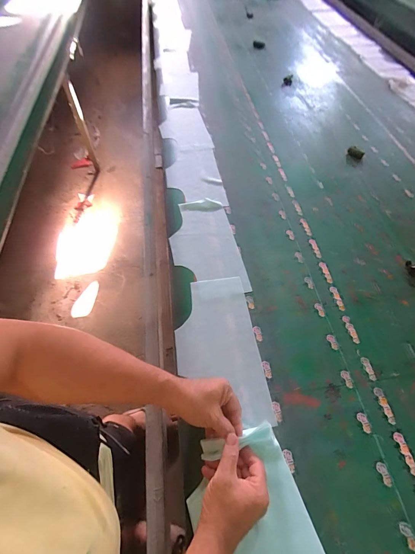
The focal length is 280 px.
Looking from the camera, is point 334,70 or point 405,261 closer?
point 405,261

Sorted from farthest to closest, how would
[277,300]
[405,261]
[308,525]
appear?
[405,261] > [277,300] > [308,525]

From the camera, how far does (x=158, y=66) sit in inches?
58.20

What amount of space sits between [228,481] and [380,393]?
34.5cm

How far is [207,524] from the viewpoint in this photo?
1.206ft

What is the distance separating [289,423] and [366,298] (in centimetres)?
34.3

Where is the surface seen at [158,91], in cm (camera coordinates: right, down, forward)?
(-24.2, -92.6, 141.3)

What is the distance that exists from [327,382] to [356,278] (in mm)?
280

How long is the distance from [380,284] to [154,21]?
7.350 ft

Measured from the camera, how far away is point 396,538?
16.80 inches

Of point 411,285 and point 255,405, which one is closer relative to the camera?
point 255,405

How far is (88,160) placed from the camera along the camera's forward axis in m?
2.584

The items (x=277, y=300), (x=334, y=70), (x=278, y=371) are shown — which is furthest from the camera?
(x=334, y=70)

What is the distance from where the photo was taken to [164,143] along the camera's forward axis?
3.371ft

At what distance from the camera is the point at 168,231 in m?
0.776

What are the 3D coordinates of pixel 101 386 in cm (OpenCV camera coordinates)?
(-15.1, 15.7, 40.5)

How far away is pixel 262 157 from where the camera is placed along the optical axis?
98.6 cm

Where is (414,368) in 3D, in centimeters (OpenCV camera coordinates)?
(41.9, 18.5, 57.2)

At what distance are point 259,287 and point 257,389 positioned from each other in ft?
0.754

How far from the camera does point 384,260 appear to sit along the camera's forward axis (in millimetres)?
731

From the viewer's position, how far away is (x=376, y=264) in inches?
28.46

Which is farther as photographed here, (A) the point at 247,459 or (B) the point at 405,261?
(B) the point at 405,261

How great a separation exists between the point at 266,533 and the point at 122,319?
1.307 m
